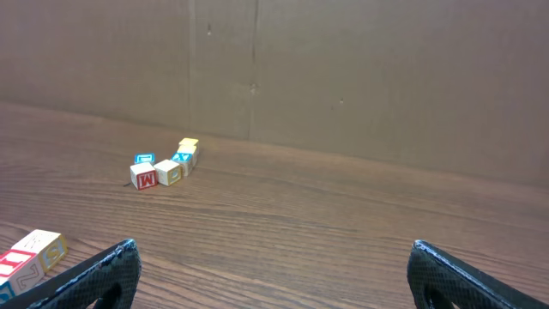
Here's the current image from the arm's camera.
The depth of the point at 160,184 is 45.7 cm.
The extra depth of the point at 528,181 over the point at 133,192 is 13.3 cm.
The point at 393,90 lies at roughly 54.8 cm from the camera.
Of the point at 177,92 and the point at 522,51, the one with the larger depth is the point at 177,92.
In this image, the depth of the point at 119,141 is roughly 59.5 cm.
